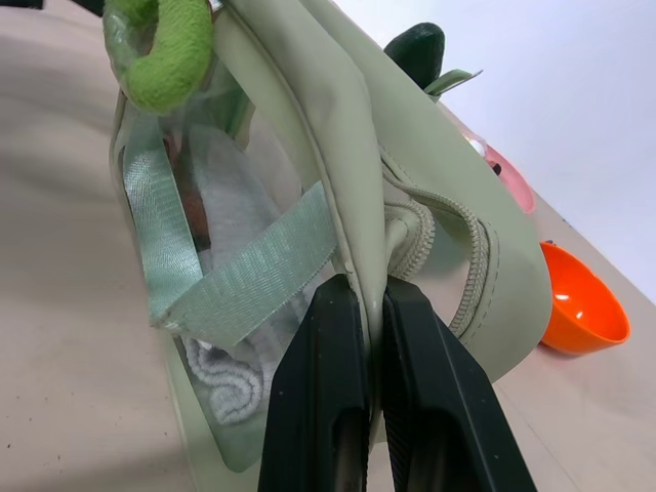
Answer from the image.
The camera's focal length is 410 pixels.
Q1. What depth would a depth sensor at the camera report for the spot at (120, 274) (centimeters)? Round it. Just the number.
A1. 22

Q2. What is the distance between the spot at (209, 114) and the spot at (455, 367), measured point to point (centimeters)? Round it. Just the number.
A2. 16

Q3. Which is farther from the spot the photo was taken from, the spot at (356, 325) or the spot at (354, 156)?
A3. spot at (354, 156)

